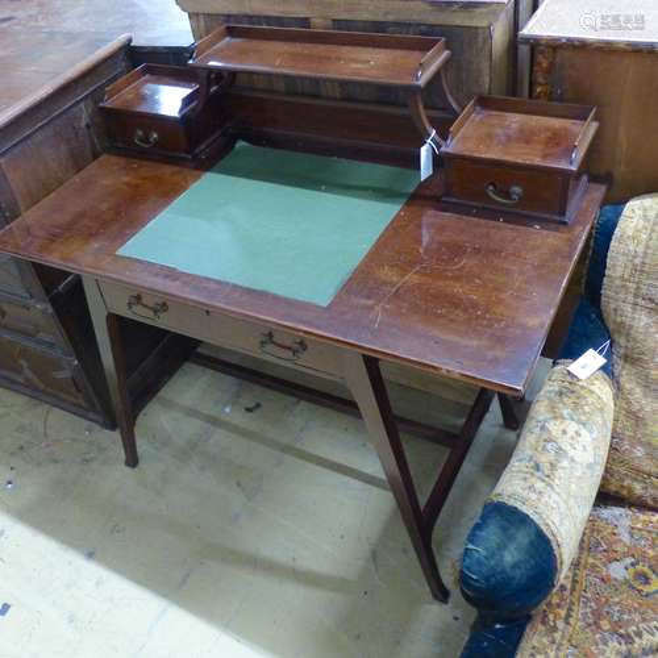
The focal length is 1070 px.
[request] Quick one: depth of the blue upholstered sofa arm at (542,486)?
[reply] Estimated at 178 cm.
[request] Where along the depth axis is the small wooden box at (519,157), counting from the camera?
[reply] Approximately 192 cm.
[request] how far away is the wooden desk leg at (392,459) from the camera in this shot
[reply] I'd estimate 204 cm.
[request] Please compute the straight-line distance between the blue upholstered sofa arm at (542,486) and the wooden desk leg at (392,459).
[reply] Just about 35 cm.
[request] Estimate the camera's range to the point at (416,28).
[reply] Estimated at 207 cm.
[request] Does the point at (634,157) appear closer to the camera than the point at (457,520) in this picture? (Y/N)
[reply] Y
